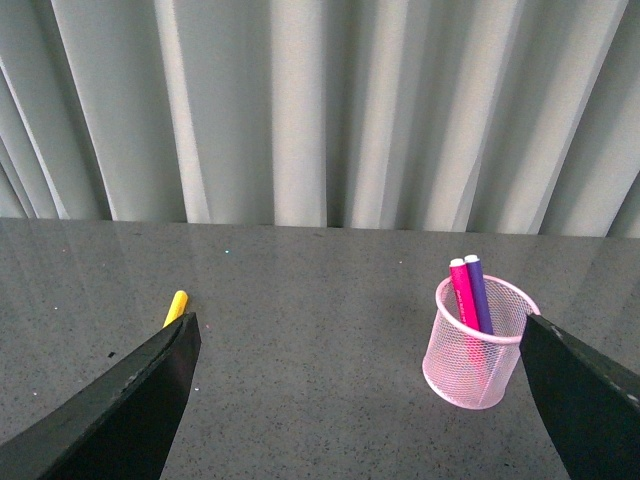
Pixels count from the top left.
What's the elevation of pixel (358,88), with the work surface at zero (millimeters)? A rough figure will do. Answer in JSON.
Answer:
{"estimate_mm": 218}
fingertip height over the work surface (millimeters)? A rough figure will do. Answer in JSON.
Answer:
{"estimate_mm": 248}
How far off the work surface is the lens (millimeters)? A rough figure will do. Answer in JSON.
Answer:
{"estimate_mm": 318}
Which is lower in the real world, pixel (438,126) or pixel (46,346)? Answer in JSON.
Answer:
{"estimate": "pixel (46,346)"}
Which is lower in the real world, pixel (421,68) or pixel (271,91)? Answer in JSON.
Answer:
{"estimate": "pixel (271,91)"}
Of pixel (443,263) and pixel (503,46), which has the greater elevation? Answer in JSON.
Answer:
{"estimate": "pixel (503,46)"}
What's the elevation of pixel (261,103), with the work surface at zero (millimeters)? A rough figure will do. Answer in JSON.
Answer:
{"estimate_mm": 189}
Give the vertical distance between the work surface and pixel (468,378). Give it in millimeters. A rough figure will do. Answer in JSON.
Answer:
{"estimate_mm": 39}
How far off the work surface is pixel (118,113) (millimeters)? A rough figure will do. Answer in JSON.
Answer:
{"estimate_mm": 177}
